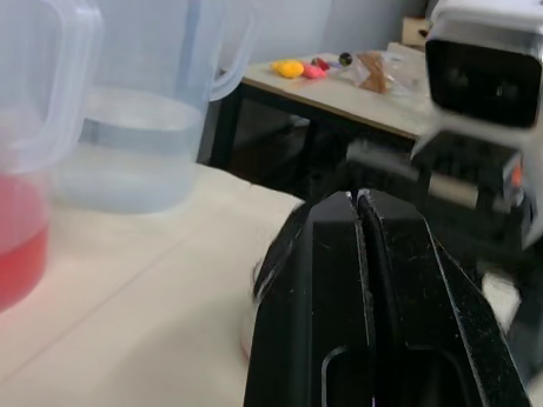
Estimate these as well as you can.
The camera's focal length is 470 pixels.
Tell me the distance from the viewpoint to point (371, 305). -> Relative to the camera, point (371, 305) sits at a depth of 6.2 centimeters.
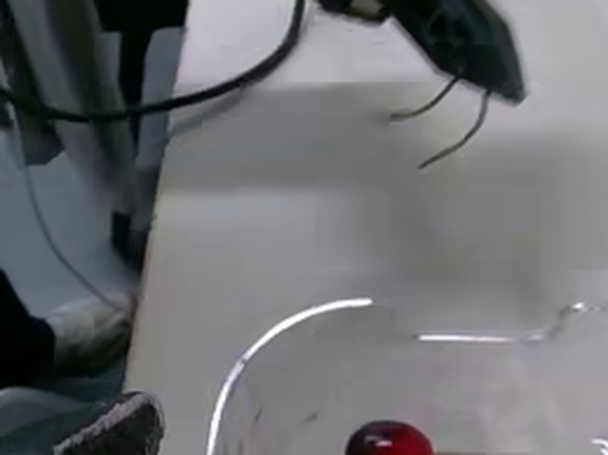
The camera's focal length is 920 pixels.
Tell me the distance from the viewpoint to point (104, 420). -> Relative to the camera, point (104, 420) sits at a depth of 8.8 centimeters.
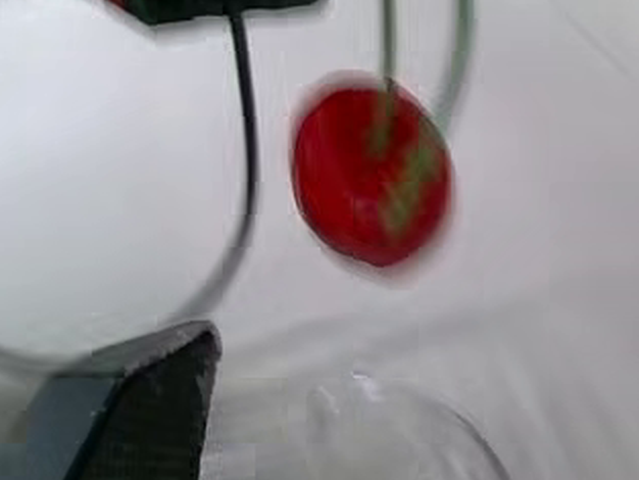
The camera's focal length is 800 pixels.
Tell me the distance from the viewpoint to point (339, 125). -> Relative to the camera, point (339, 125) sits at a depth of 13.3 centimeters.
